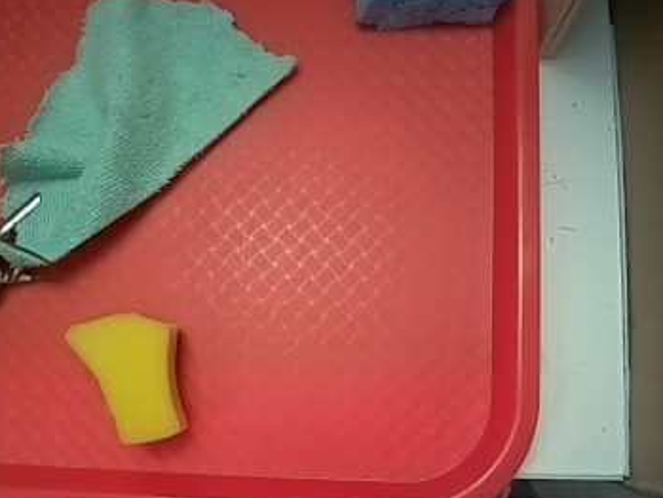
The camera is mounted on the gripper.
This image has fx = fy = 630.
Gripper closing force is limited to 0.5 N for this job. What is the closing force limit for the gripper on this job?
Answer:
The gripper's closing force is limited to 0.5 N.
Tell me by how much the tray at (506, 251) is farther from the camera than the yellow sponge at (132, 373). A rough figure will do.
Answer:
around 40 mm
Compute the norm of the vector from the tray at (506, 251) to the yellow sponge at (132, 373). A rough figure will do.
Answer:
around 174 mm
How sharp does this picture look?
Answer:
It looks a little soft and grainy, though the main objects are still easy to make out.
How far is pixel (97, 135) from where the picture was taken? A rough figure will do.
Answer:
around 293 mm
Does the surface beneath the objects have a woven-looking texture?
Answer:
Yes, it does.
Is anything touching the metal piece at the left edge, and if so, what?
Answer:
Yes, the metal piece is touching a corner of the teal cloth.
